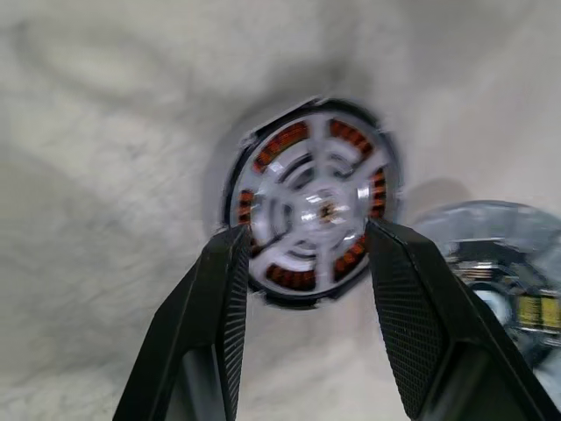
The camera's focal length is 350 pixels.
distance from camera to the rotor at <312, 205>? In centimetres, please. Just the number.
14.4

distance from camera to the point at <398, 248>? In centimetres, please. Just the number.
7.9

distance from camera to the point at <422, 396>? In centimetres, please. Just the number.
6.7

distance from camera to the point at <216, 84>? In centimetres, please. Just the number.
13.6

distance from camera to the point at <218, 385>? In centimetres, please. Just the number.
6.4

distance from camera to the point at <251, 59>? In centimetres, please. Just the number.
14.0

